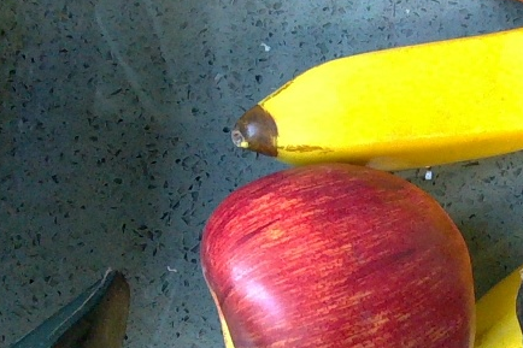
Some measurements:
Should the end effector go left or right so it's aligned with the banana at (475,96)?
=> Right.
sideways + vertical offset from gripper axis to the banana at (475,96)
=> Right by 5 cm, then up by 2 cm.
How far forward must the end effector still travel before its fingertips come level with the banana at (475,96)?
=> 6 cm.
